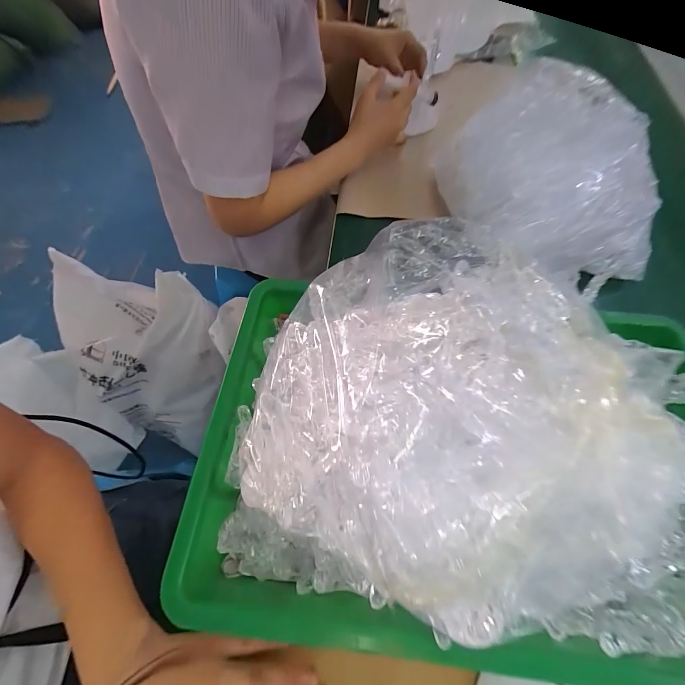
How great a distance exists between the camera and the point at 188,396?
79.8cm

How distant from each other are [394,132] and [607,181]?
0.32 metres

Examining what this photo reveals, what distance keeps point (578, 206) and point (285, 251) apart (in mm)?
469

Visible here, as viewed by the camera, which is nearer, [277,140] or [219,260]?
[277,140]

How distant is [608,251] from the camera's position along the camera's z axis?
15.60 inches

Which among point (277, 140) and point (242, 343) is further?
point (277, 140)

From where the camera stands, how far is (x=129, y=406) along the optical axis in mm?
846

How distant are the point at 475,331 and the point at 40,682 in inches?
18.76

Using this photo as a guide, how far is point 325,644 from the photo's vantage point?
0.20m

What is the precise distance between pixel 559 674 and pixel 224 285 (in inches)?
31.62

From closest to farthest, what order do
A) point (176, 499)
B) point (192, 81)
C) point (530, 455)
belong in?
1. point (530, 455)
2. point (192, 81)
3. point (176, 499)

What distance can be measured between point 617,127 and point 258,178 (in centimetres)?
44.2

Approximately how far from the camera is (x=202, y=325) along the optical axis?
66.9cm

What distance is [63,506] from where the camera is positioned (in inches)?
11.56

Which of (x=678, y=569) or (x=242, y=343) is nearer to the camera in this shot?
(x=678, y=569)

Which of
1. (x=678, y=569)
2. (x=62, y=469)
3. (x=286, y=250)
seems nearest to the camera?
(x=678, y=569)

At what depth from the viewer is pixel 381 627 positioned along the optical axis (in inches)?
8.08

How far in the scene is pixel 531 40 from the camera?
0.64 m

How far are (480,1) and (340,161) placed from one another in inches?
19.25

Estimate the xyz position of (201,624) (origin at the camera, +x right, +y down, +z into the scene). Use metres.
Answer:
(-0.088, 0.176, 0.199)

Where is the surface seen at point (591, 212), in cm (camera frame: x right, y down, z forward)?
(26.0, -13.6, 33.1)

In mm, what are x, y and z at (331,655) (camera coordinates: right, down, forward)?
(-9, 262, 265)

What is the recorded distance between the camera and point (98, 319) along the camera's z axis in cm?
76.3
